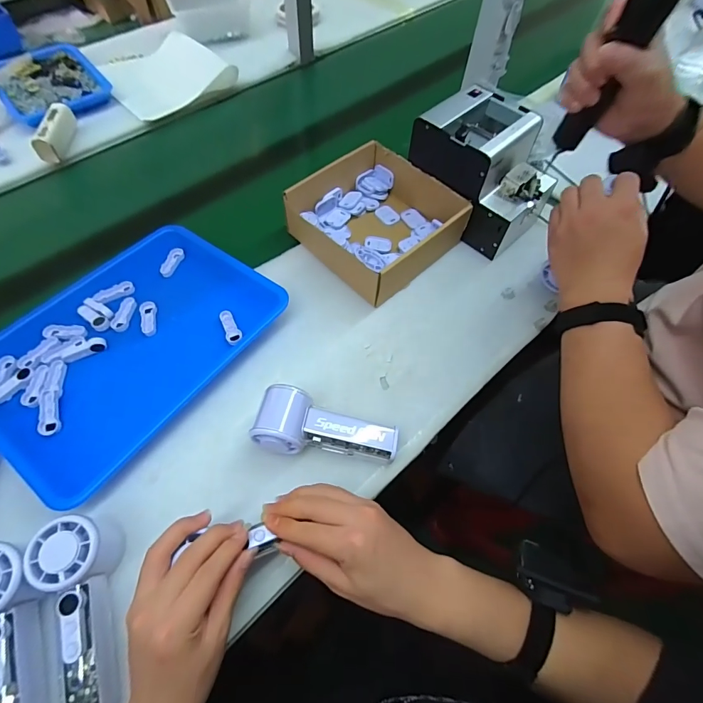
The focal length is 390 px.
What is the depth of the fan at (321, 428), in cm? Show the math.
Edges: (258, 409), (392, 461)
True span ≈ 15.6 cm
Apparent span = √((392 - 258)² + (461 - 409)²) = 144 px
Distance from the camera = focal length · true span / apparent span = 390 · 15.6 / 144 = 42.2 cm
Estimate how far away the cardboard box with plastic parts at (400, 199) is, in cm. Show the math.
Edges: (321, 168), (432, 264)
True span ≈ 21.2 cm
Apparent span = √((432 - 321)² + (264 - 168)²) = 147 px
Distance from the camera = focal length · true span / apparent span = 390 · 21.2 / 147 = 56.2 cm
